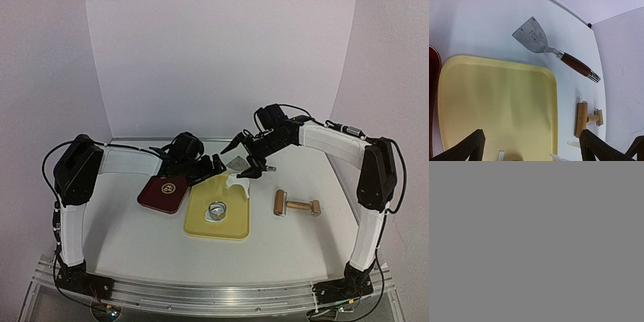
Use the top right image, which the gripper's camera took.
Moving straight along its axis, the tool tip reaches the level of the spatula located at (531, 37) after 195mm.
